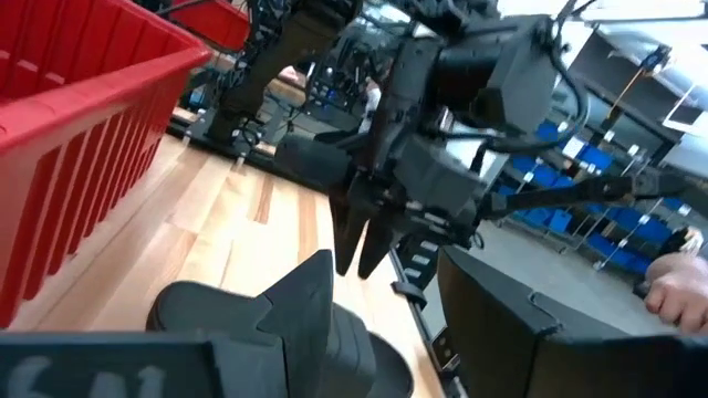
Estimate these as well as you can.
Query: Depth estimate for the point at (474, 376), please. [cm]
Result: 8.2 centimetres
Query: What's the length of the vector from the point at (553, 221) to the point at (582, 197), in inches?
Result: 220.5 inches
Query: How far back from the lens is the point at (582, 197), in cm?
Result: 62.5 centimetres
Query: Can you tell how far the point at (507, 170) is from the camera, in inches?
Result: 207.4 inches
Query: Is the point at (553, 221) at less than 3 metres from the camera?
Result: no
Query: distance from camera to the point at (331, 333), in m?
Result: 0.324 metres
